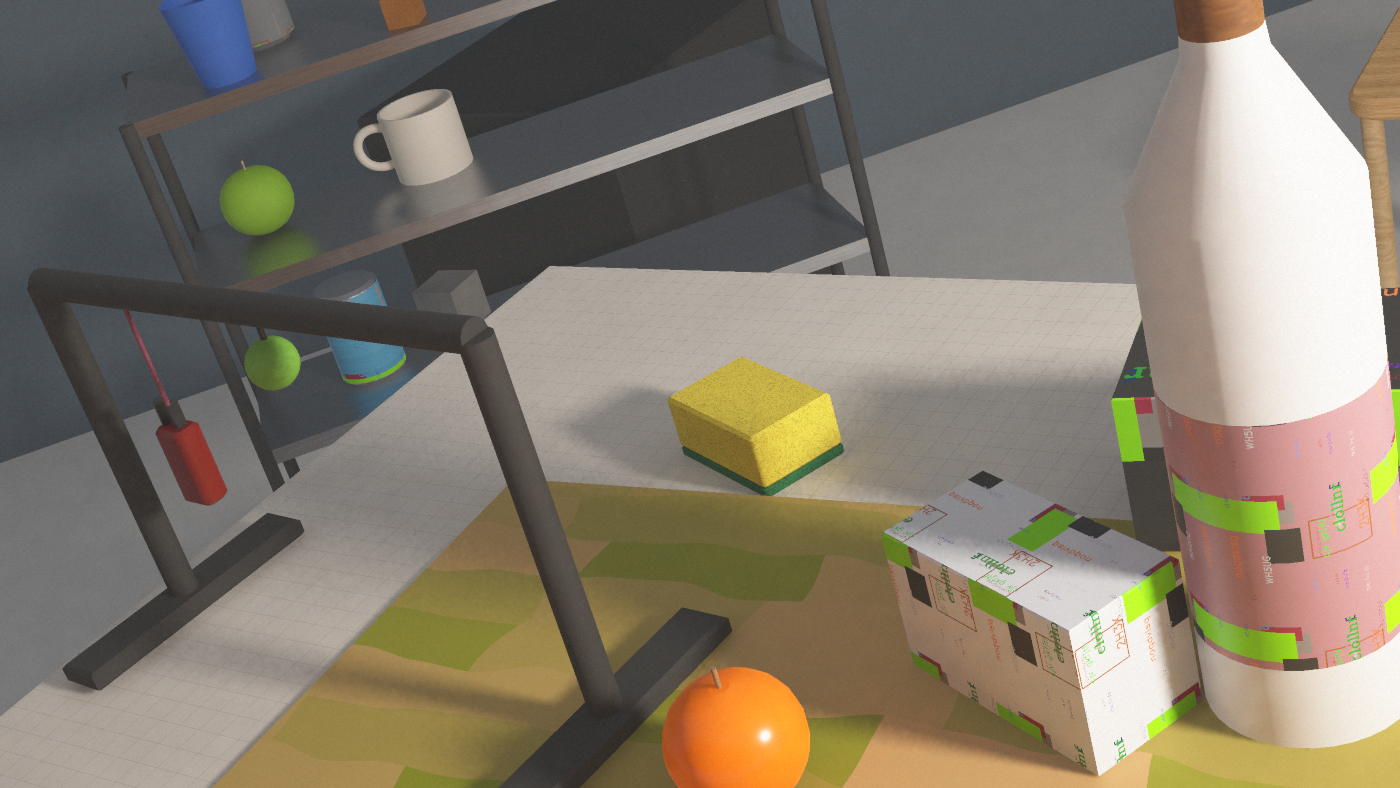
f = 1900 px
**Question:** Not the length, the width: how wide is the ball?
[a] 0.7 cm
[b] 1.4 cm
[c] 2.6 cm
[d] 0.4 cm
**Answer:** c

**Question:** Does the box @ (1045,618) measure wider than 21 cm across?
[a] No
[b] Yes
**Answer:** a

**Question:** So how long's the box @ (1045,618)?
[a] 14.9 cm
[b] 22.4 cm
**Answer:** a

**Question:** Which is further off, the ball or the box @ (1045,618)?
[a] the box
[b] the ball
**Answer:** b

